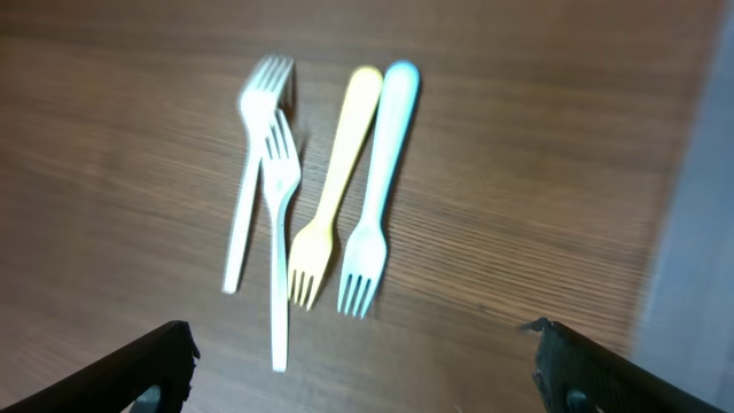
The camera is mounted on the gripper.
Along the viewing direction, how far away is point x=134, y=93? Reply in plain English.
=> The distance from the camera to point x=134, y=93 is 29.1 cm.
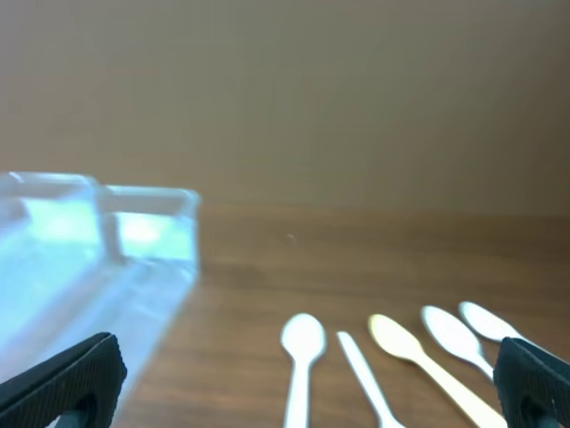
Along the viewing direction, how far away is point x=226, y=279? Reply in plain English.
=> The distance from the camera to point x=226, y=279 is 45.5 cm.
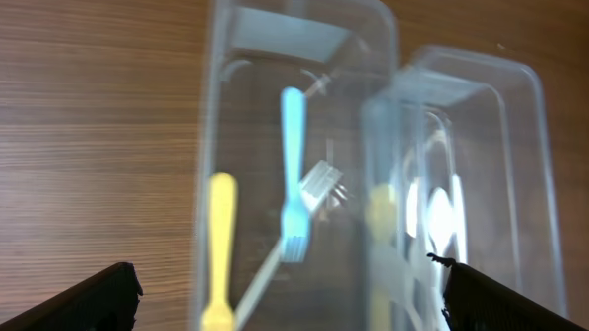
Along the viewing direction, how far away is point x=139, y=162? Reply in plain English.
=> The distance from the camera to point x=139, y=162 is 26.4 cm.
